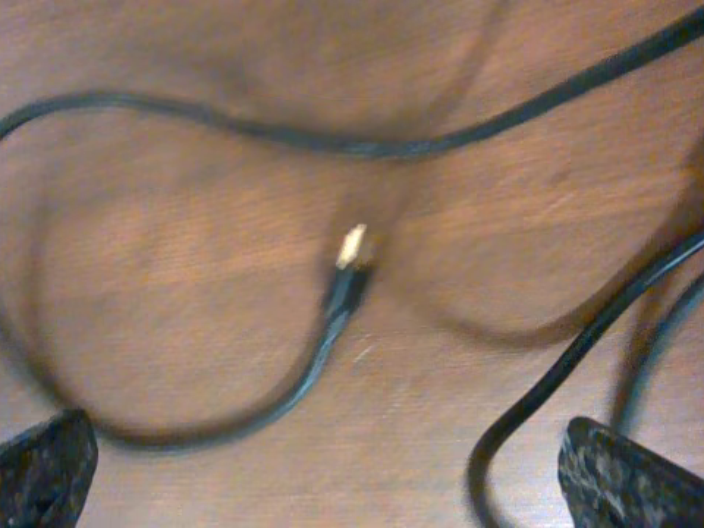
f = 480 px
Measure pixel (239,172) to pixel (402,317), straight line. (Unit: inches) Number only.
3.3
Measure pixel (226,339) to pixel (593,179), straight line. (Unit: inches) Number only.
5.7
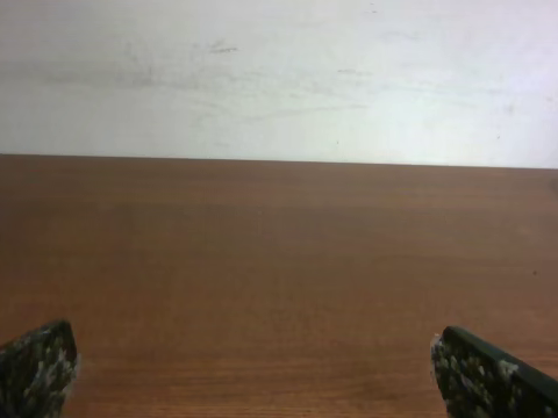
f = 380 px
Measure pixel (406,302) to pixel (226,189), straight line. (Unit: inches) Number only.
11.2
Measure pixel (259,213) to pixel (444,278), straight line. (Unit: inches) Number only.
8.8
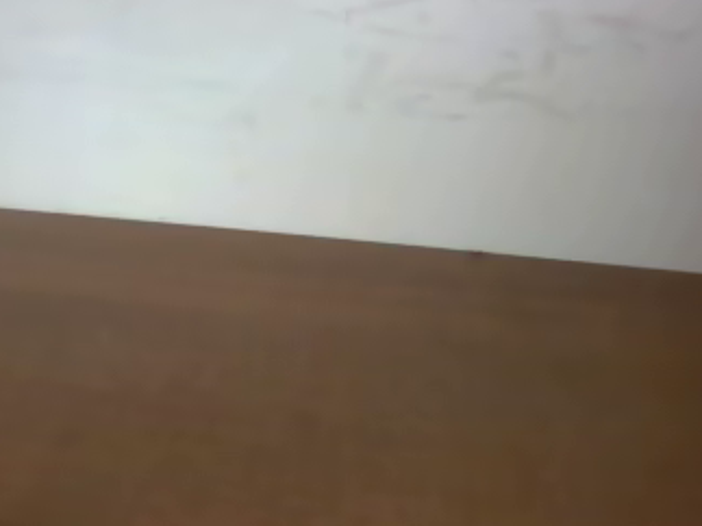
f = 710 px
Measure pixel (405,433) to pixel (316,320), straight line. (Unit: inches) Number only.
5.0
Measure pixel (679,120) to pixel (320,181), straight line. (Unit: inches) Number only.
10.7
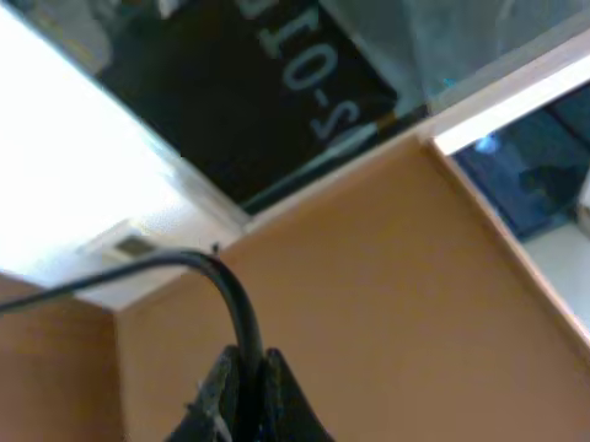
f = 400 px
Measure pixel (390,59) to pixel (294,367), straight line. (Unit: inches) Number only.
21.9
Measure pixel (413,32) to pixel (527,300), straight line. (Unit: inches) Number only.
17.6
